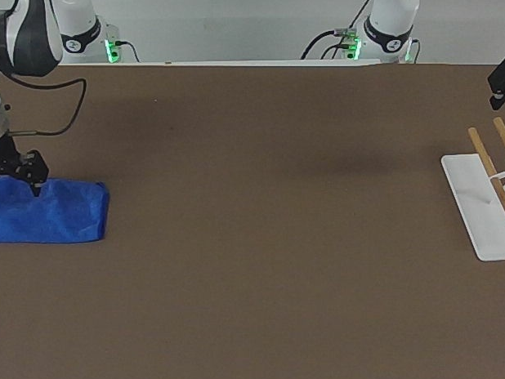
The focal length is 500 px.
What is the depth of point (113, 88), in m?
1.197
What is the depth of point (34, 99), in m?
1.169
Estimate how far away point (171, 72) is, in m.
1.230
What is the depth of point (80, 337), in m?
0.854
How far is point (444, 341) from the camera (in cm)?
85.9
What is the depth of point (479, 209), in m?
1.010
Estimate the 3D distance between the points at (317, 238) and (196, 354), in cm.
31.1
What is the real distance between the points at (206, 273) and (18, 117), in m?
0.575
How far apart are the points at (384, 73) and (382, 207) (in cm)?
38.8
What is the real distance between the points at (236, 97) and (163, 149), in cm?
22.4
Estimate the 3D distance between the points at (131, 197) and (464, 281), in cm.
65.6
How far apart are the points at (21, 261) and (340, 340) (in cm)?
59.3
